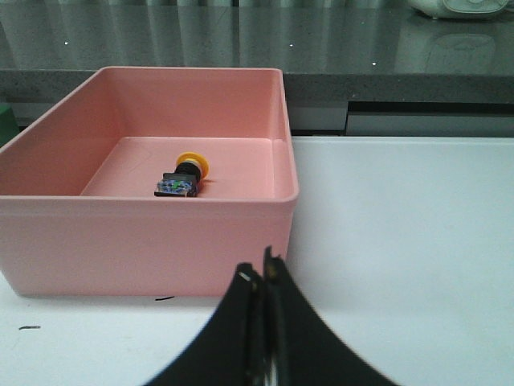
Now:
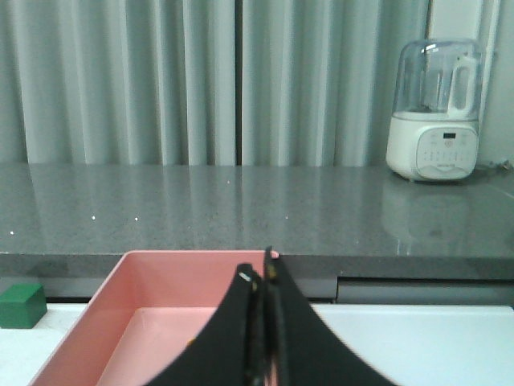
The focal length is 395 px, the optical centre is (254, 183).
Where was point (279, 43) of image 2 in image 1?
out of view
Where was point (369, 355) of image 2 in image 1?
[379, 176]
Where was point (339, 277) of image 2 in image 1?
[350, 103]
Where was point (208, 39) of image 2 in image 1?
out of view
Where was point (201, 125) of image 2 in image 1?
out of view
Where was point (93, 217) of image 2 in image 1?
[66, 42]
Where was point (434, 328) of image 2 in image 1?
[452, 154]
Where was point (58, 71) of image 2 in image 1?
out of view
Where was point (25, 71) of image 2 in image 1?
out of view
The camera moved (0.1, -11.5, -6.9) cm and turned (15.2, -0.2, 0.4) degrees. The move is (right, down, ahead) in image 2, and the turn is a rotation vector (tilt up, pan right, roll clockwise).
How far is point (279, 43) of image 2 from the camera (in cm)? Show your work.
Same point in image 1: out of view, so can't triangulate
Depth ~ 113.9 cm
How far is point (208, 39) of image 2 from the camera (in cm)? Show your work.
Same point in image 1: out of view, so can't triangulate
Depth ~ 116.6 cm
